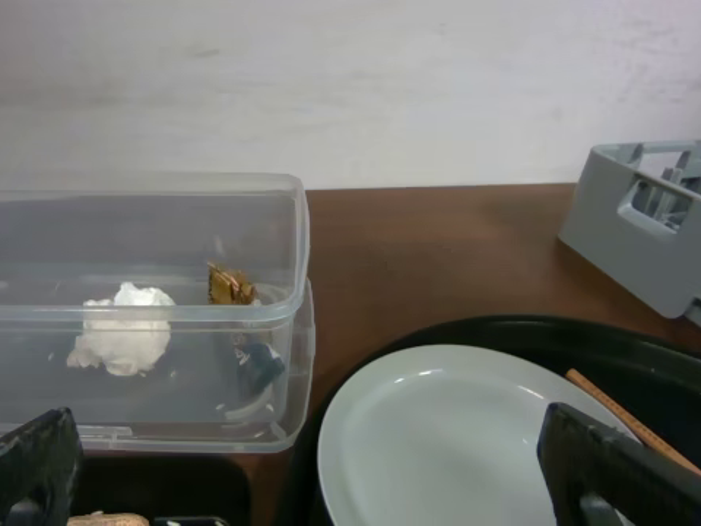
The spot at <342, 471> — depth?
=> 27.0 cm
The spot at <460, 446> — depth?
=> 29.6 cm
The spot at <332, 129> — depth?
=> 59.4 cm
